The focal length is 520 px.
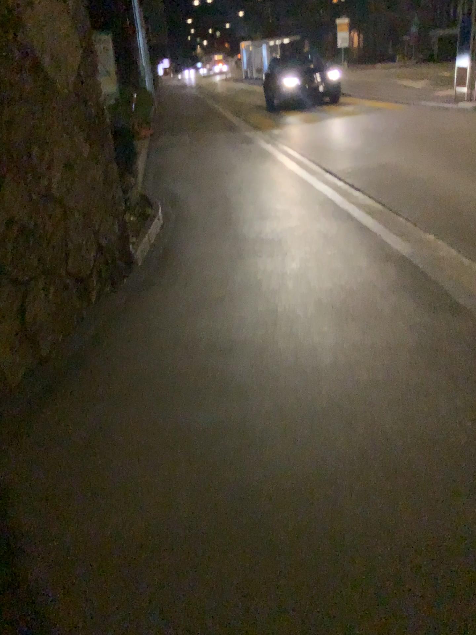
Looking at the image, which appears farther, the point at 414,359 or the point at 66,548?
the point at 414,359

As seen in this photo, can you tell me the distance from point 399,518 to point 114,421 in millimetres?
1246

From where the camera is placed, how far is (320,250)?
4.22 m

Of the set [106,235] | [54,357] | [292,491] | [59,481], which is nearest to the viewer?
[292,491]

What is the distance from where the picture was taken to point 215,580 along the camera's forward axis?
5.16ft

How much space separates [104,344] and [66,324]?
0.31m

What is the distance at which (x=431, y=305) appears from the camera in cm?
321

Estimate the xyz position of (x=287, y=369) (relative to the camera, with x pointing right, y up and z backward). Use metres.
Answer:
(0.25, -0.30, -2.63)

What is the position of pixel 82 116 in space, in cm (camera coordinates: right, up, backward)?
(-100, 125, -337)

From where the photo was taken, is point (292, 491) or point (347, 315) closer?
point (292, 491)

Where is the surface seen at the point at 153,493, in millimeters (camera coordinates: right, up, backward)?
(-303, -667, -1911)

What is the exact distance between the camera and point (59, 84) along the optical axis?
305cm

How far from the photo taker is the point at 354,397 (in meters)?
2.38

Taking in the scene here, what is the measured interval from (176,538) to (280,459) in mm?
513

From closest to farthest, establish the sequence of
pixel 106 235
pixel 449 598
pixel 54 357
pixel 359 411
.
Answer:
1. pixel 449 598
2. pixel 359 411
3. pixel 54 357
4. pixel 106 235

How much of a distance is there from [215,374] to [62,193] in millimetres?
1451

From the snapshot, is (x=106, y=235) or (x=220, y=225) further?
(x=220, y=225)

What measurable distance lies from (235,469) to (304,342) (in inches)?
41.0

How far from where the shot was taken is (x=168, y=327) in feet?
10.3

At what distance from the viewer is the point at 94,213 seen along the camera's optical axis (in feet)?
11.6

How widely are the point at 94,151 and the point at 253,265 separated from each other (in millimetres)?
1385

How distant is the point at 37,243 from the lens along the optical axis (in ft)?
9.34

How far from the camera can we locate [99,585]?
62.4 inches
